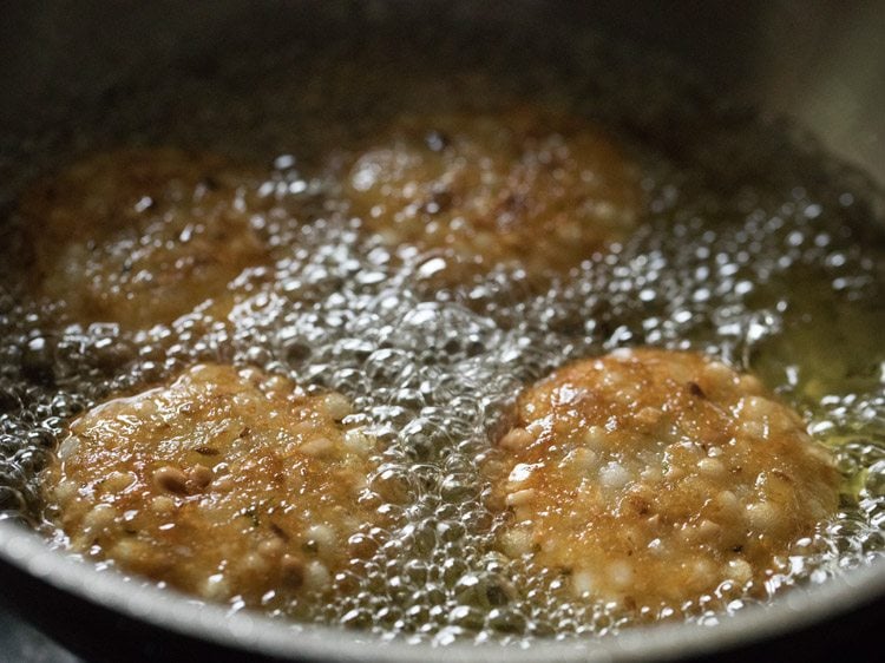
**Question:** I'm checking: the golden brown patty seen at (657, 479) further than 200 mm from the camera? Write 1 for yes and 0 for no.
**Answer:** 1

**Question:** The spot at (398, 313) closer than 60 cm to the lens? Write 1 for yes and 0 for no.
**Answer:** 1

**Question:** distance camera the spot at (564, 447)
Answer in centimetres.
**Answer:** Around 29.0 cm.

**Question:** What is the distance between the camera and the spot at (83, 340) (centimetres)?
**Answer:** 31.5 cm from the camera.

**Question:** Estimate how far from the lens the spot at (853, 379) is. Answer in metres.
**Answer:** That's 0.326 m.

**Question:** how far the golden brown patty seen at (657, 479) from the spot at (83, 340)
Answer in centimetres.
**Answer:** Just about 11.7 cm.

